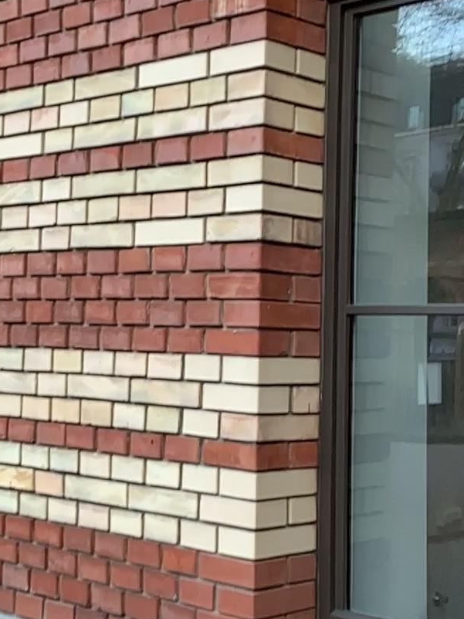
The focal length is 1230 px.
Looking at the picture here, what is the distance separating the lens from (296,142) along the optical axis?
292 cm

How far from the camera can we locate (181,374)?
3130 millimetres

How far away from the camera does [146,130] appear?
3.24 metres

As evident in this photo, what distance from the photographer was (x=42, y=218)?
3520mm

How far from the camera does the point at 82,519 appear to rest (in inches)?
133

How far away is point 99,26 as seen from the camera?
3.38 metres

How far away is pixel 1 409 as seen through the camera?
3.62 metres

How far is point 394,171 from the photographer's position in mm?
3298

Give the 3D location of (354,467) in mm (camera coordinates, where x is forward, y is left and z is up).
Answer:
(3348, -329, -423)

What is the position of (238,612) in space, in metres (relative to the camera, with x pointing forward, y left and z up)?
(3.00, -0.02, -0.73)

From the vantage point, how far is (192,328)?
10.2 ft
